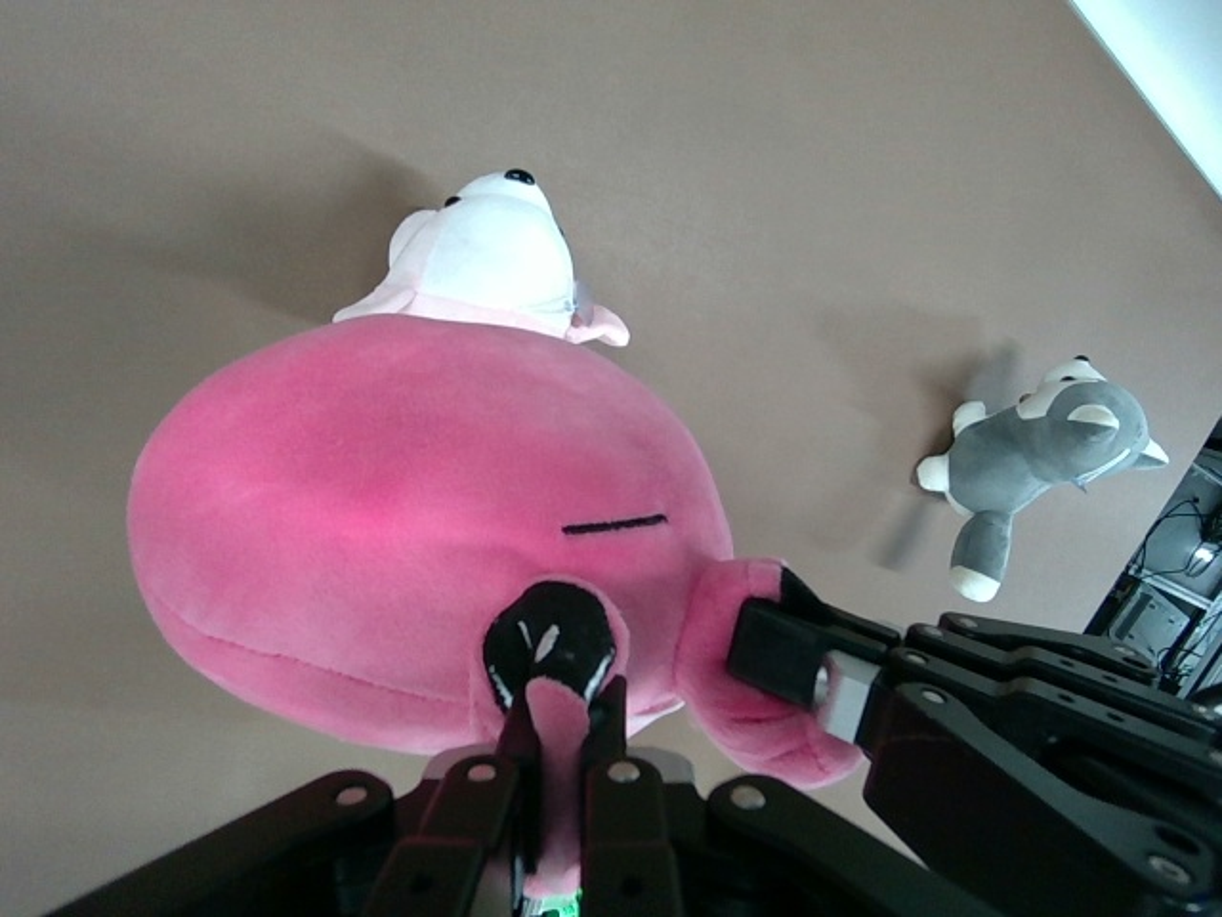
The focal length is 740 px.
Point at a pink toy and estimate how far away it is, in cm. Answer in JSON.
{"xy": [363, 511], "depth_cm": 18.3}
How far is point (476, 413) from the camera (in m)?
0.197
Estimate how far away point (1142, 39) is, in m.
0.719
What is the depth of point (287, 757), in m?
0.614
